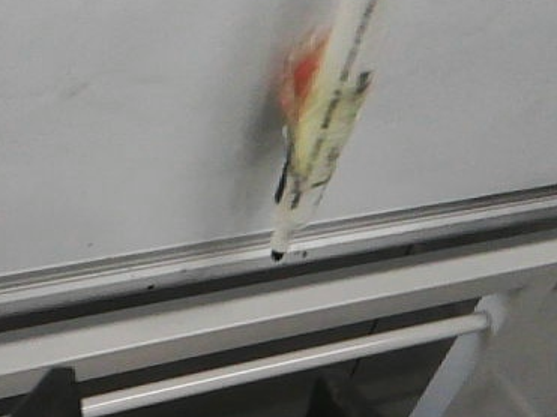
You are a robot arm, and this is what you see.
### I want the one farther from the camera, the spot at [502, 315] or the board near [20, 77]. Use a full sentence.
From the camera's viewpoint, the farther of the spot at [502, 315] and the board near [20, 77] is the spot at [502, 315].

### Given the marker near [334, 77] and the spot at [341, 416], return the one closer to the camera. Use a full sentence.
Of the marker near [334, 77] and the spot at [341, 416], nearest the camera position is the spot at [341, 416].

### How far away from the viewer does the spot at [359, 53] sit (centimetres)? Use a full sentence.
The spot at [359, 53] lies at roughly 20.4 cm from the camera.

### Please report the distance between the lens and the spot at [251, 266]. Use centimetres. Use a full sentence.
The spot at [251, 266] appears at a camera distance of 29.5 cm.

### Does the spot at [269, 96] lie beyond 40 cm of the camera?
No

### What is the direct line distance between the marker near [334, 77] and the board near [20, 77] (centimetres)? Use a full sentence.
The straight-line distance between the marker near [334, 77] and the board near [20, 77] is 8.7 cm.

